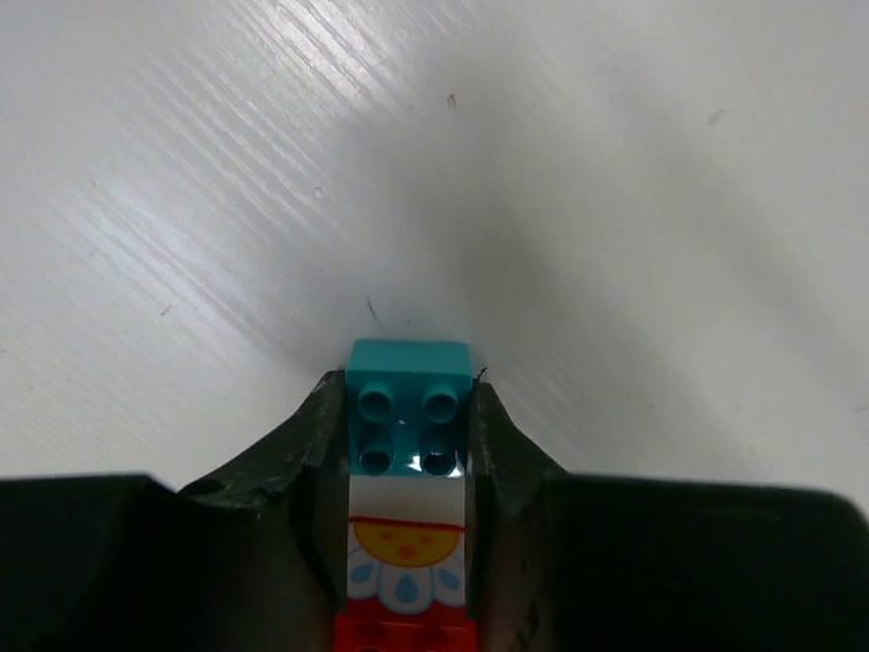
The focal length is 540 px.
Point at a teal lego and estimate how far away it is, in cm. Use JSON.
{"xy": [409, 387], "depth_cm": 13.4}
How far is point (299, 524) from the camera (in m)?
0.080
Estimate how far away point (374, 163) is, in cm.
13.3
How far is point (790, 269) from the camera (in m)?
0.146
